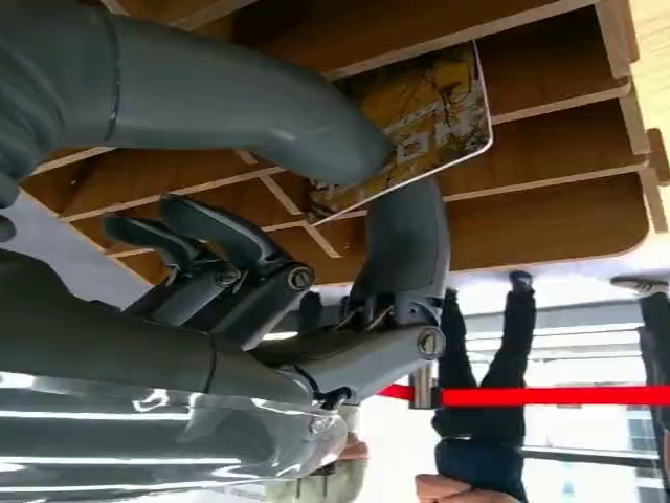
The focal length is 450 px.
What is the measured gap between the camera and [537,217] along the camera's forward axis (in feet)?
0.540

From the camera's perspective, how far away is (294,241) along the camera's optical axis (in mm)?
206

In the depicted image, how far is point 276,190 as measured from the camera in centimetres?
16.9

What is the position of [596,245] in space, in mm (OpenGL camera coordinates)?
(91, 2, -152)

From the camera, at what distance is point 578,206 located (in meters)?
0.159

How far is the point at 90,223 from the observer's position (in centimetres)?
21.5

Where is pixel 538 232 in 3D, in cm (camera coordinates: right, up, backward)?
(7.5, 0.7, -16.3)

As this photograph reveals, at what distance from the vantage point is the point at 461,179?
5.88 inches

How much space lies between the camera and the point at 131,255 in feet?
0.722

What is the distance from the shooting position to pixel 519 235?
16.5cm

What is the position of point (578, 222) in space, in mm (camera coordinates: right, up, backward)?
(87, 10, -157)

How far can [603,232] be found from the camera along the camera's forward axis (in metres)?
0.152
